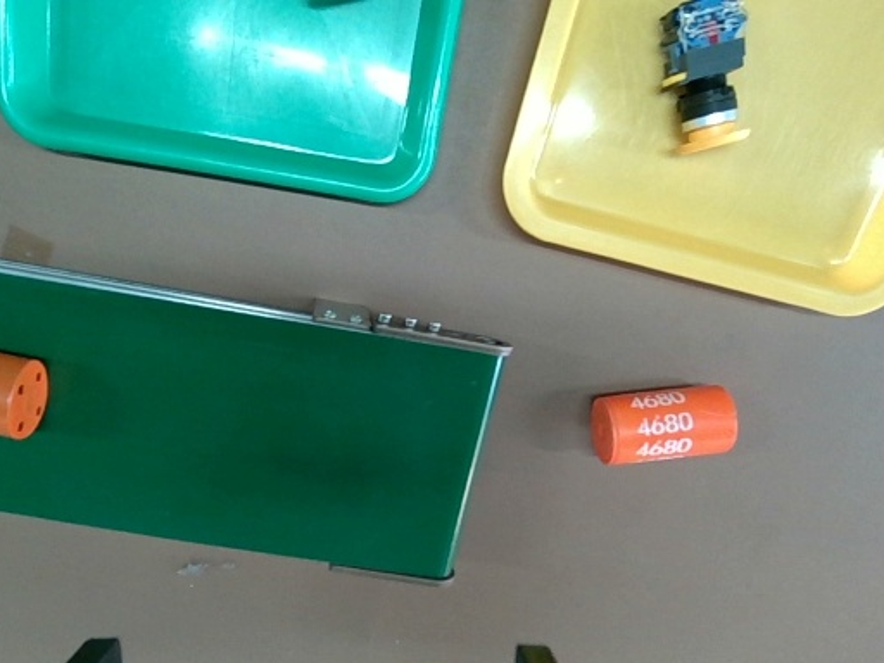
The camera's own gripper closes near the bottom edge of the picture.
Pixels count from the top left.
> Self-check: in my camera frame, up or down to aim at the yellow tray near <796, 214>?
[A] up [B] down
A
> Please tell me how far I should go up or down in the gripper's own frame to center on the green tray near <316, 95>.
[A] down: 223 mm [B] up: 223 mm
B
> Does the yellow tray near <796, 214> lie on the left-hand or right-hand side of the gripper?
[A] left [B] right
B
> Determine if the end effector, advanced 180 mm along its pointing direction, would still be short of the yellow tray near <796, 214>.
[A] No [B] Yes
B
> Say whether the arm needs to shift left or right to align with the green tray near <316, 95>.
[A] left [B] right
A
